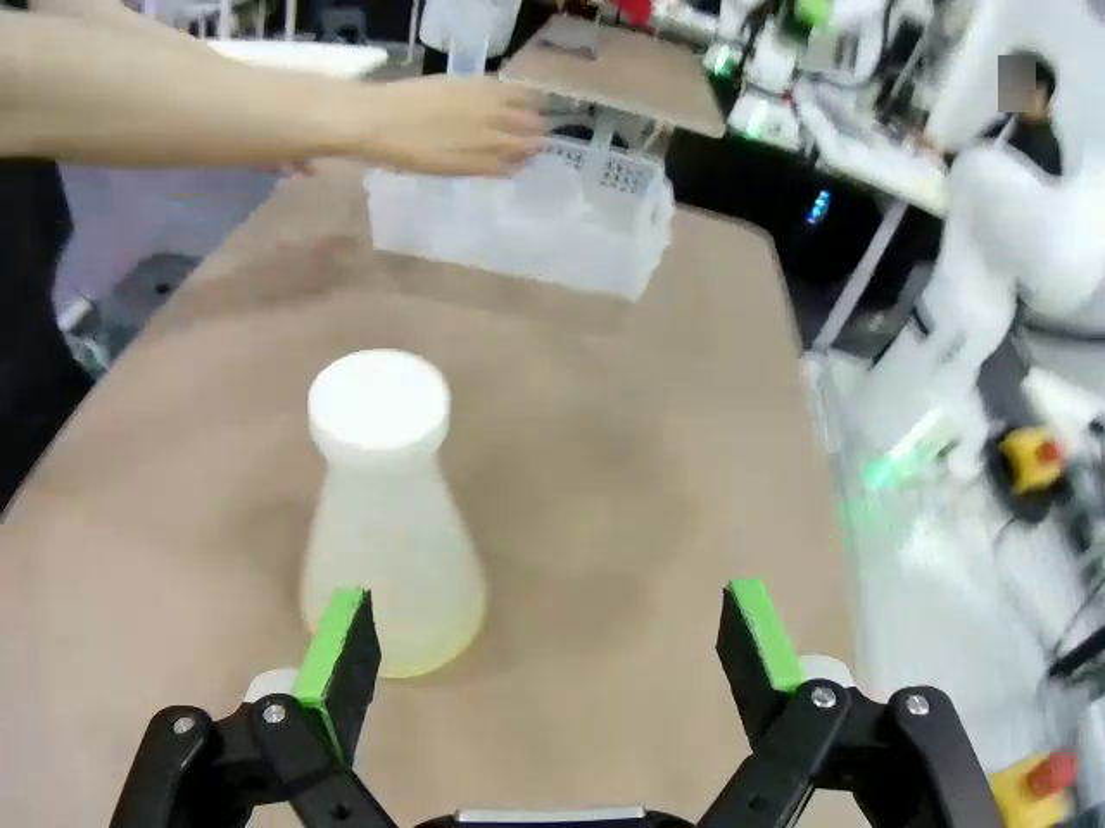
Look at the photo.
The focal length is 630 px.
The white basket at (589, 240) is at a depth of 544 mm.
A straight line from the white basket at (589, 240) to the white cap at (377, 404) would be 374 mm long.
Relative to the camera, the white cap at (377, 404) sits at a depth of 219 mm.
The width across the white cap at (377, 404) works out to 51 mm.
